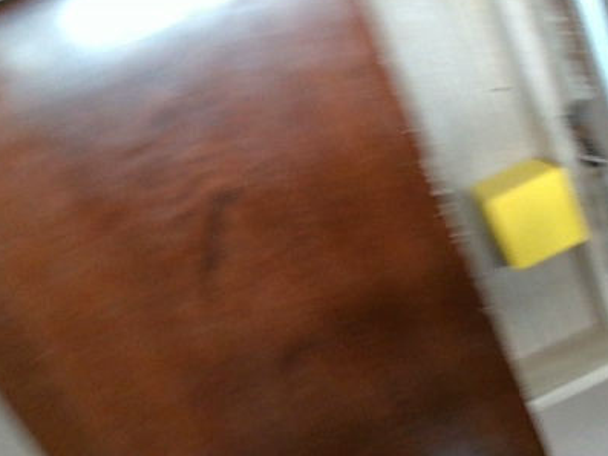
**Less than 15 centimeters from the camera: is that where the point at [496, 452] is? Yes or no?**
no

**Estimate the distance between the camera and the point at [49, 271].**
30.5 centimeters

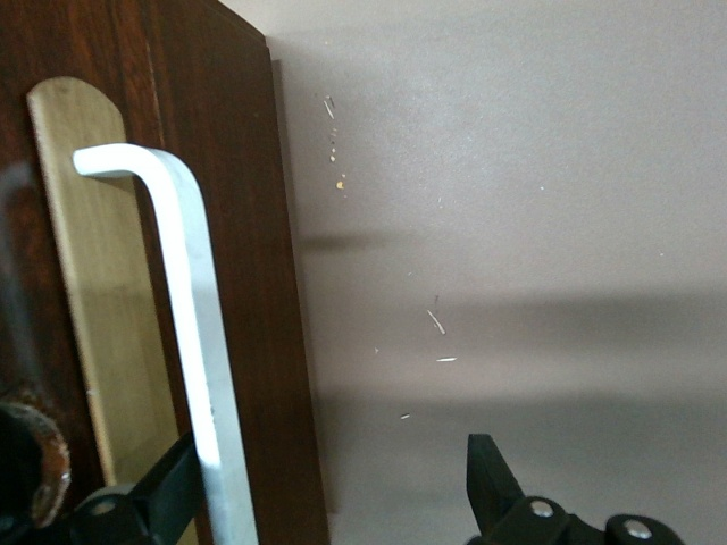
**Less than 10 centimeters from the camera: is that where the point at [534, 91] is? Yes or no?**
no

**Estimate the distance between the camera and the point at [153, 187].**
12.1 centimeters

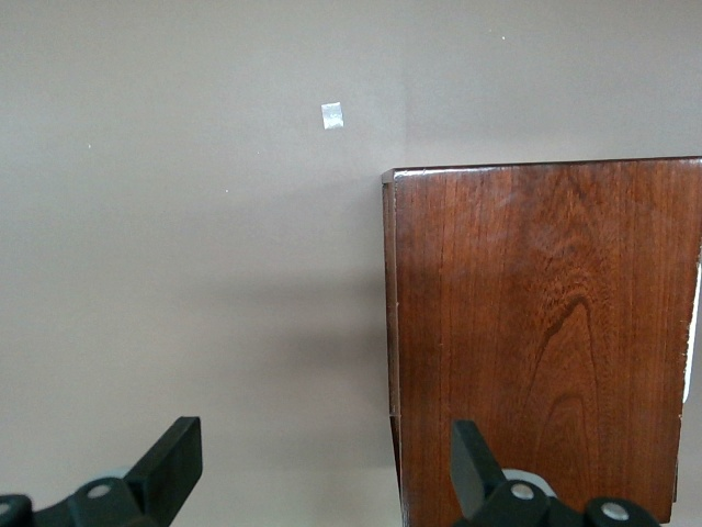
**Less than 33 centimeters from the camera: is that where the point at [410, 47] is? Yes or no?**
no

**Estimate the distance between the camera and the point at [592, 502].**
9.8 centimeters

